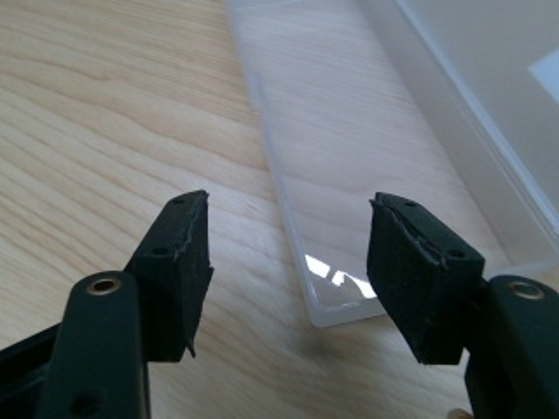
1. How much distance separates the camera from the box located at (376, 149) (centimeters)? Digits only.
15.1
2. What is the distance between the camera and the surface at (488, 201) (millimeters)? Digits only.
138
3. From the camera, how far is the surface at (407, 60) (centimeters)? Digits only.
17.8
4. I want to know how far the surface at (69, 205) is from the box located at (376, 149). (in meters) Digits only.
0.119
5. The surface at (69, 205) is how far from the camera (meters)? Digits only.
0.138
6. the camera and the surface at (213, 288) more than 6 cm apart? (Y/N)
Y
